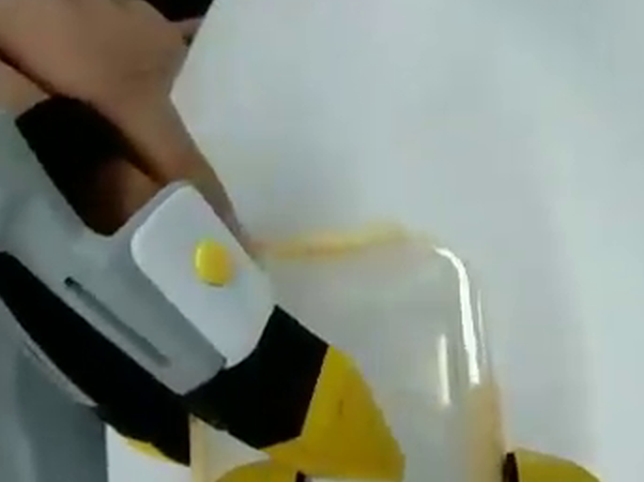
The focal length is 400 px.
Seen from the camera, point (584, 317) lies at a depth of 166 millimetres.
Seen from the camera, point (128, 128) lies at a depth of 76 millimetres.
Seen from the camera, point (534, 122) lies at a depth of 221 millimetres.
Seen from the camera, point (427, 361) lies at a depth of 190 millimetres.
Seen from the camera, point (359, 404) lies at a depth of 81 millimetres.
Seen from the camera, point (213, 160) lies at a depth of 317 millimetres.
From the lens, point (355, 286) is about 222 millimetres away.
